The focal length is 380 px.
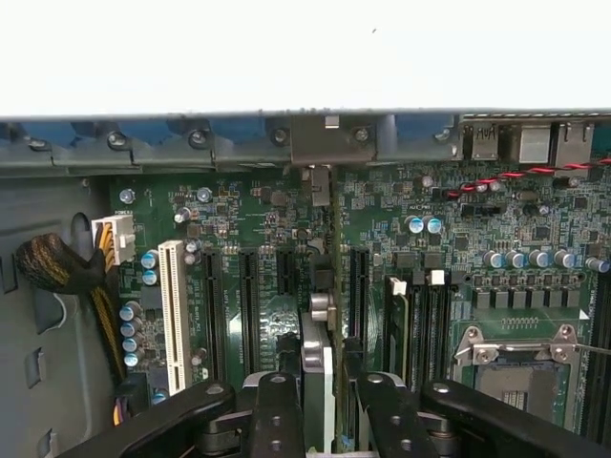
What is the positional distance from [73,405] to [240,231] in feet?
0.39

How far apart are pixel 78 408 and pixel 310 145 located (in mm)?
181

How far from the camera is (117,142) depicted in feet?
0.30

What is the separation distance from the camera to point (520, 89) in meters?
0.05

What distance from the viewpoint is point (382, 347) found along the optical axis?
219mm

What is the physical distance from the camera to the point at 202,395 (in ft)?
0.31

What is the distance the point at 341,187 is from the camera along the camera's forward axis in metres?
0.20

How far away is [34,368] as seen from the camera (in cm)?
15.6

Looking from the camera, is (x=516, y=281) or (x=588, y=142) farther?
(x=516, y=281)

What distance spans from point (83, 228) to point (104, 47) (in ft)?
0.54

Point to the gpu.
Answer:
(320,358)

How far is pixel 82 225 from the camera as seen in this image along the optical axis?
0.19m

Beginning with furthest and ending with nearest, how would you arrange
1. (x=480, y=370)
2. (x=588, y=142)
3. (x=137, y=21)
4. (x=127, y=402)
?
(x=480, y=370) > (x=127, y=402) > (x=588, y=142) > (x=137, y=21)

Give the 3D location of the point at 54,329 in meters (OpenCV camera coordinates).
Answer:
(-0.113, 0.043, 0.168)

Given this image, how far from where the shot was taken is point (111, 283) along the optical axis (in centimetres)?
20.1

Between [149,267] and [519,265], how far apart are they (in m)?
0.20

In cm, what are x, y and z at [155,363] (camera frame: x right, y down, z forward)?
(-8.7, 7.5, 21.7)

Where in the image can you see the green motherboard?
(240, 219)

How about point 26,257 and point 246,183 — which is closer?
point 26,257
